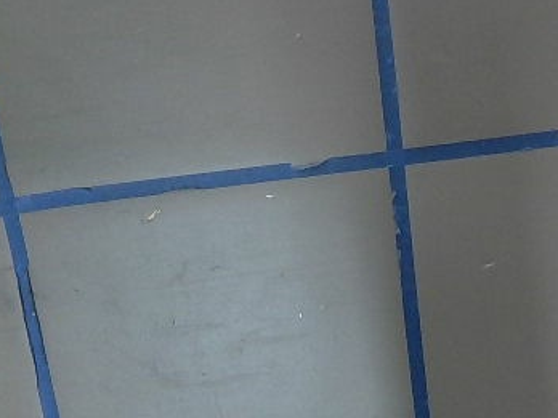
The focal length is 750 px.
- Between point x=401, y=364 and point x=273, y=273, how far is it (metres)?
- As the crow flies, point x=273, y=273 to point x=401, y=364 is 0.103 metres.
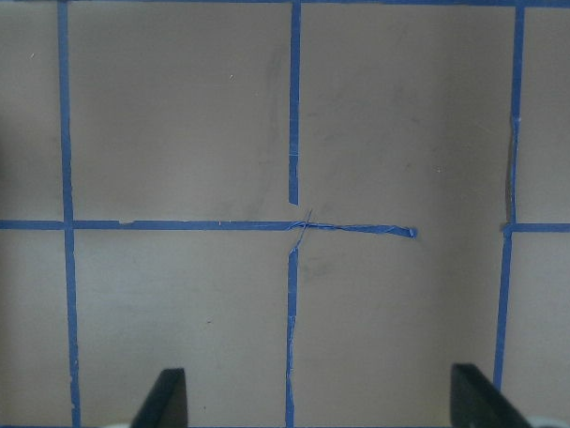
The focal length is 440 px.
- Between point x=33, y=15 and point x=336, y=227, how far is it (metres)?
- As the crow flies, point x=336, y=227 to point x=33, y=15 is 0.390 metres.
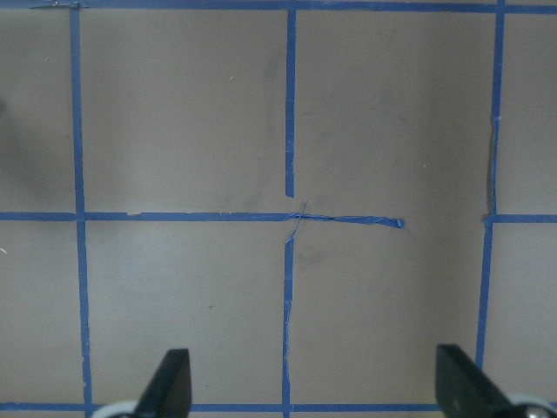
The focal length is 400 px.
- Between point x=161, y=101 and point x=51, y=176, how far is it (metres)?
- As the crow flies, point x=51, y=176 to point x=161, y=101 is 0.155 metres.
